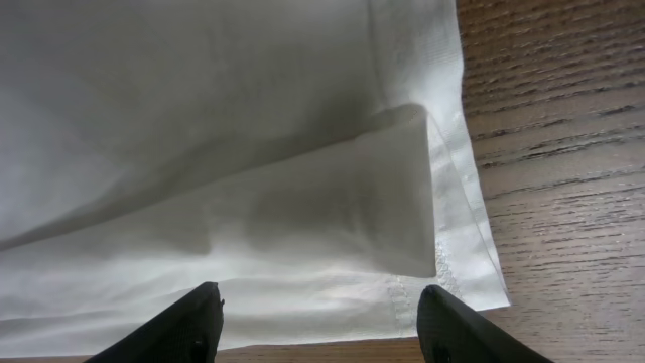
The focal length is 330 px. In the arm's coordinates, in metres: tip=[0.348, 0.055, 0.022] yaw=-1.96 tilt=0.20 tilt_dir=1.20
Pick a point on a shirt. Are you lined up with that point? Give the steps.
Shirt: pixel (202, 151)
Where the gripper would land: (333, 248)
Gap right in the picture ≈ -0.050 m
Gap up in the picture ≈ 0.030 m
Picture right, in the arm's axes = (cos(yaw), sin(yaw)) = (cos(-1.96), sin(-1.96)) = (-0.379, -0.925)
Picture up, in the arm's axes = (-sin(yaw), cos(yaw)) = (0.925, -0.379)
Move = gap right * picture right + gap up * picture up = -0.050 * (-0.379, -0.925) + 0.030 * (0.925, -0.379) = (0.047, 0.035) m
Goal = tip + move = (0.348, 0.055) + (0.047, 0.035) = (0.395, 0.090) m
Length of the move = sqrt(0.047^2 + 0.035^2) = 0.059 m
Lined up (within 0.02 m)? 0.059 >= 0.02, so no
